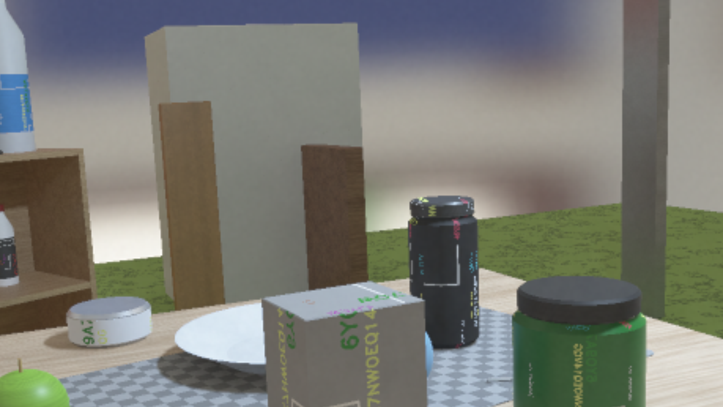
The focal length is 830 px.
Give me the range from the camera to the point at (467, 224).
A) 36 centimeters
B) 75 centimeters
Answer:
B)
I'm wondering how far the box at (347, 396) is from the point at (467, 224).
A) 18 centimeters
B) 104 centimeters
C) 58 centimeters
D) 33 centimeters
Answer:
D)
How far away does the can at (109, 322) sit from the point where this was shot?
A) 80 centimeters
B) 57 centimeters
Answer:
A)
What's the spatial distance between the can at (109, 322) and the jar at (446, 267)?
A) 127 centimeters
B) 17 centimeters
C) 34 centimeters
D) 65 centimeters
Answer:
C)
Can you tell me whether the jar at (446, 267) or the point at (537, 369) is closer to the camera?
A) the point at (537, 369)
B) the jar at (446, 267)
Answer:
A)
Please verify whether the lens is less than 60 centimeters from the point at (377, 388).
A) Yes
B) No
Answer:
A)
